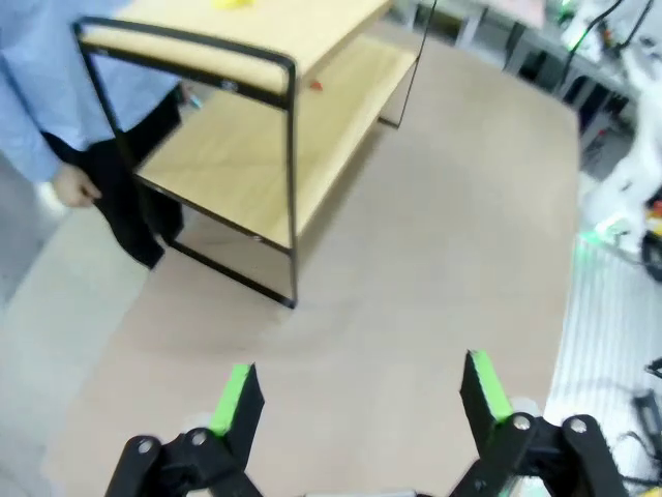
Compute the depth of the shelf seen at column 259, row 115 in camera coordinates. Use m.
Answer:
0.415
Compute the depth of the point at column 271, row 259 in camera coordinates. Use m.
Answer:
0.515
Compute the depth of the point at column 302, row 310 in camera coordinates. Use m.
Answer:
0.486
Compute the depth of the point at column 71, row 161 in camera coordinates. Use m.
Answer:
0.570
